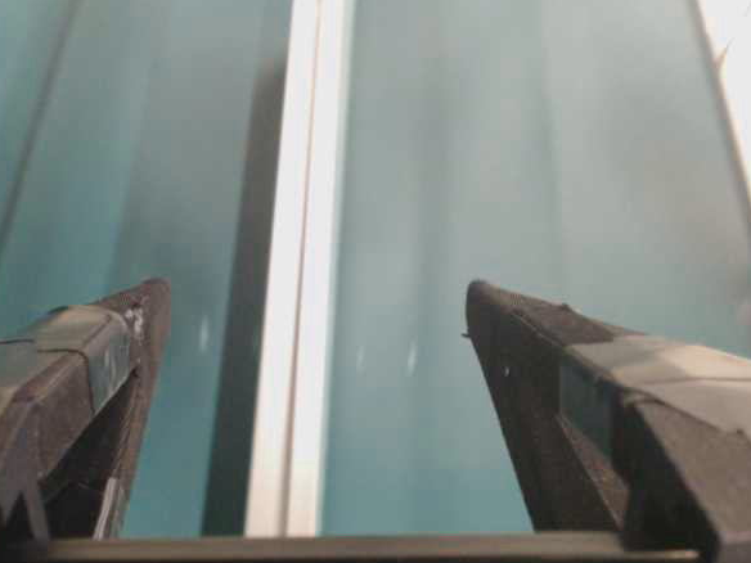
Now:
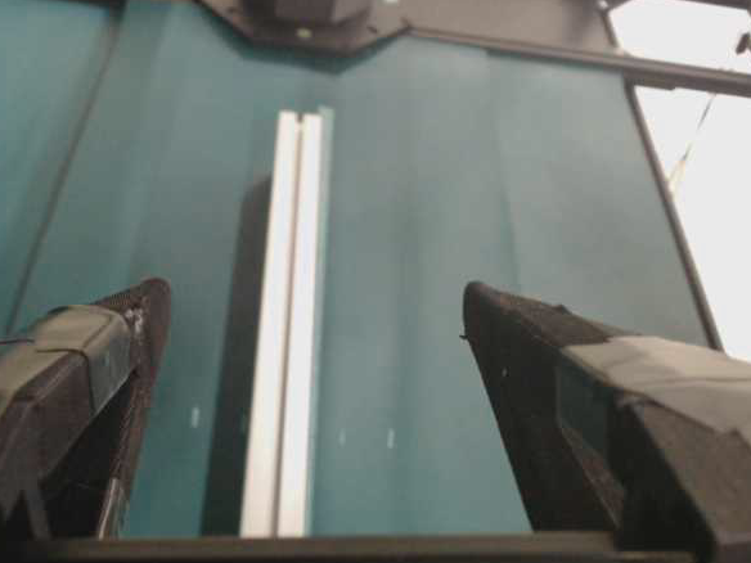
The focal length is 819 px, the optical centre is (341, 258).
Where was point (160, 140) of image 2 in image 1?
[159, 22]
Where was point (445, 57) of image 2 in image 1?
out of view
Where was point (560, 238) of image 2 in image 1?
[601, 132]
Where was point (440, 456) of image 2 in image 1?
[465, 377]
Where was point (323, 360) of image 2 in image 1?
[340, 272]
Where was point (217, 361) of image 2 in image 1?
[226, 274]
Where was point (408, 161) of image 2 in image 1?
[435, 44]
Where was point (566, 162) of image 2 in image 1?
[610, 44]
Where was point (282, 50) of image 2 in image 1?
out of view
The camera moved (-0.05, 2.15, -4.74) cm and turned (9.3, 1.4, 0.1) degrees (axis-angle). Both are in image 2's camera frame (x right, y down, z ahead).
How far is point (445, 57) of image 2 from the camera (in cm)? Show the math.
Match in image 1: out of view, so can't triangulate
Estimated depth ≈ 76.3 cm
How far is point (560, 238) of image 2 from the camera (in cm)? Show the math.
Match in image 1: (601, 132)
Lens distortion: small
With the camera's turn undone = (601, 132) rotated by (-9.3, -1.4, -0.1) degrees = (576, 266)
Disparity in y = 266 − 238 = 28 px
Pixels from centre = 266 − 258 = 8 px
Depth = (focal length × move down − pixels from centre × move ahead) / disparity = (819 × 2.15 − 8 × (-4.74)) / 28 = (1760.85 − (-37.92)) / 28 = 1798.77 / 28 = 64.2 cm
